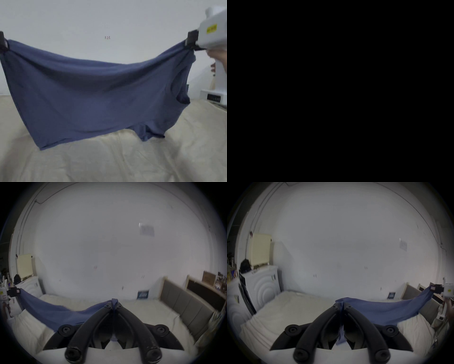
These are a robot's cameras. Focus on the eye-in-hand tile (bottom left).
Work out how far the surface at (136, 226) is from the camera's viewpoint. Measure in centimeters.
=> 68.1 centimeters
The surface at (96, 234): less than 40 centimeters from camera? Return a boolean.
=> false
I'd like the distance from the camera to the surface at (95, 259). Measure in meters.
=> 0.786 meters
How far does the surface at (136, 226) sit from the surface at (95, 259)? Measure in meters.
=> 0.663 meters
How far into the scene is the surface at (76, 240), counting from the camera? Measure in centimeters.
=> 72.5 centimeters
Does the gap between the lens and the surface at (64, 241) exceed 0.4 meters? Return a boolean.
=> true
